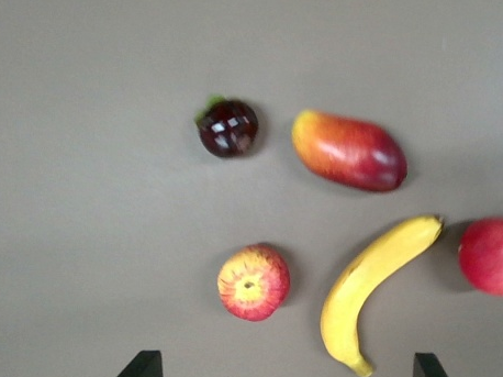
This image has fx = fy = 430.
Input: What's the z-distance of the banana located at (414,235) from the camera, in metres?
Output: Roughly 0.424 metres from the viewpoint.
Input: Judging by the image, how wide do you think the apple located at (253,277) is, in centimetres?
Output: I'd estimate 7.5 centimetres.
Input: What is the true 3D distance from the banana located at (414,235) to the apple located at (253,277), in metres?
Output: Roughly 0.164 metres.
